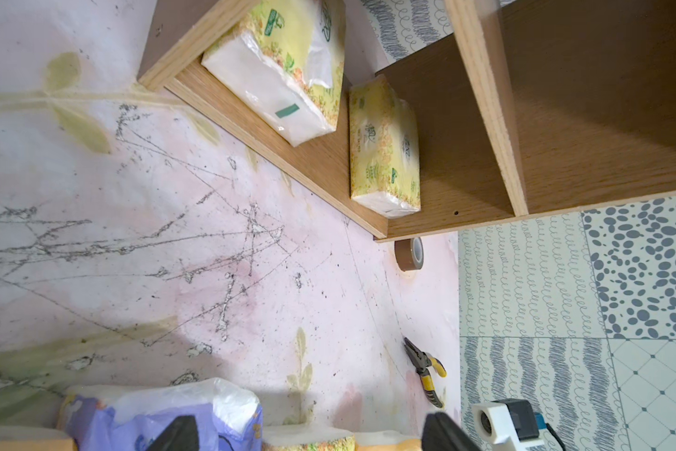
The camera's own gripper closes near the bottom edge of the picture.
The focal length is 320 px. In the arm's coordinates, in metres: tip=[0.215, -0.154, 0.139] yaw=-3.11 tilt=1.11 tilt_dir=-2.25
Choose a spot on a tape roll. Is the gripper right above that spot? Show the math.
Tape roll: pixel (405, 250)
Going straight down, the gripper lands at: (172, 405)
Error right in the image ≈ 0.361 m
Error up in the image ≈ 0.155 m
Image right, in the arm's axes = (cos(yaw), sin(yaw)) = (cos(-3.11), sin(-3.11)) = (-1.000, -0.032)
Image up, in the arm's axes = (-sin(yaw), cos(yaw)) = (0.032, -1.000)
Move = error right * image right + error up * image up = 0.361 * (-1.000, -0.032) + 0.155 * (0.032, -1.000) = (-0.356, -0.167) m
Target = tip + move = (0.215, -0.154) + (-0.356, -0.167) = (-0.141, -0.321) m
Distance to move = sqrt((-0.356)^2 + (-0.167)^2) = 0.393 m
Lined up (within 0.02 m)? 0.393 >= 0.02, so no
